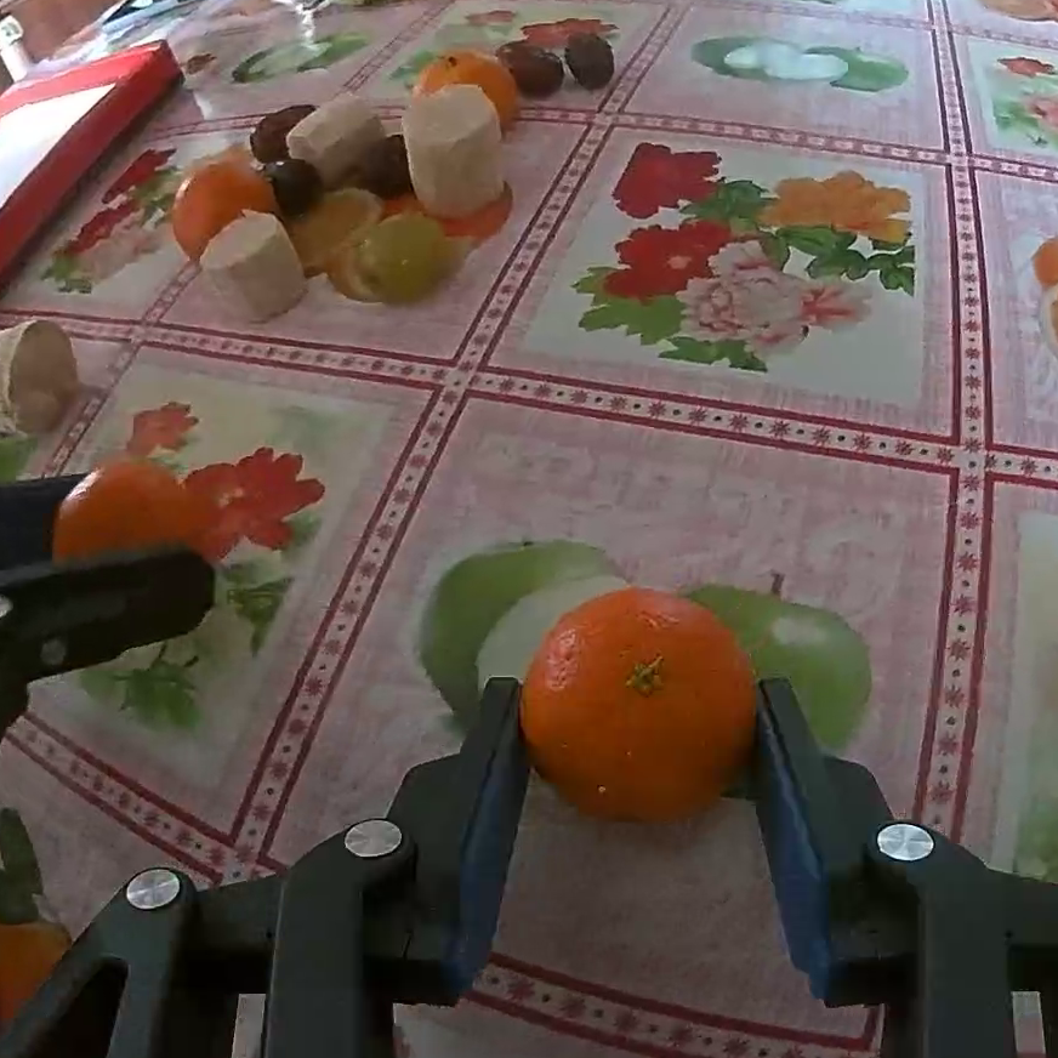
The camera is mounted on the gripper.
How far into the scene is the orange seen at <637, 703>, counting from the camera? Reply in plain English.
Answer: From the viewpoint of this photo, the orange seen at <637, 703> is 9.8cm away.
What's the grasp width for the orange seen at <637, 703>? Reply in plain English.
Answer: The orange seen at <637, 703> is approximately 3.4cm in width.
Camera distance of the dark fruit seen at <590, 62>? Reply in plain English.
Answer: The depth at the dark fruit seen at <590, 62> is 23.6cm.
